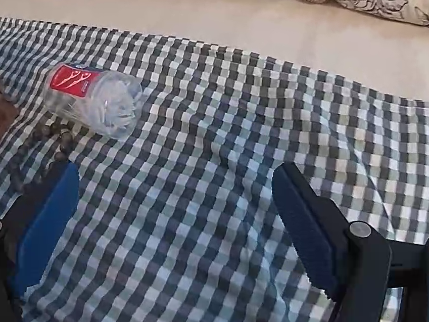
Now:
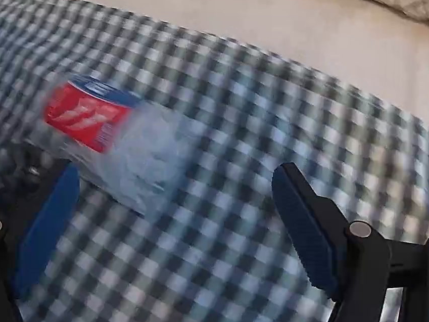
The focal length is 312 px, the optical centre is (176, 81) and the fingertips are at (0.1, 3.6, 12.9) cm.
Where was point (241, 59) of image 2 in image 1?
[190, 50]
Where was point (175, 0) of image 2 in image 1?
[139, 17]
